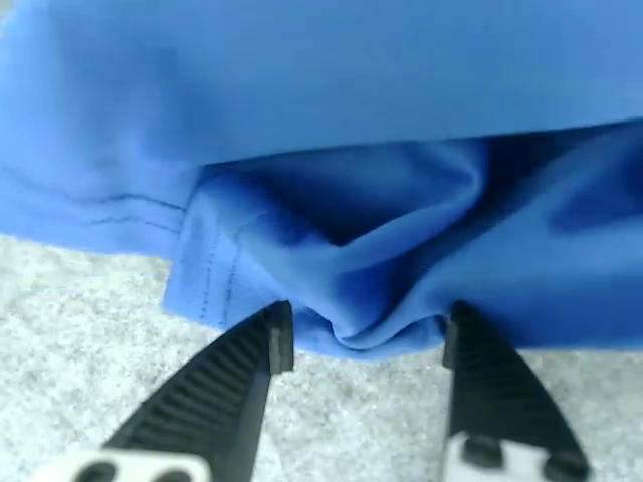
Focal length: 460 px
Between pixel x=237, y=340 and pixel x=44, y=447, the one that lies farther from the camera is pixel x=44, y=447.
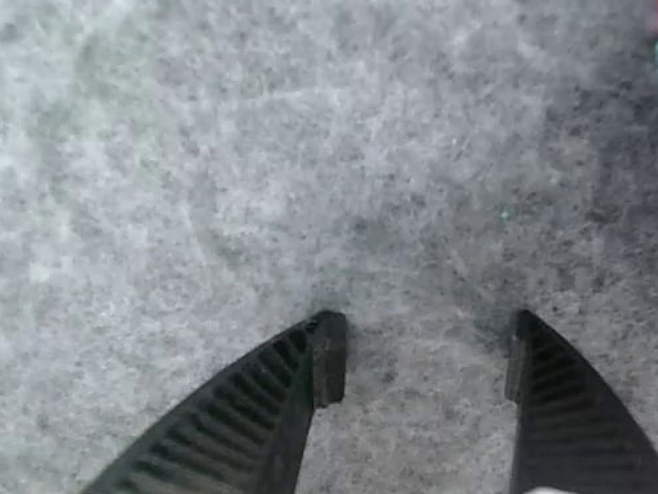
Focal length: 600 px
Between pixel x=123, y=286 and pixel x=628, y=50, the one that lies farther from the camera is pixel x=123, y=286.
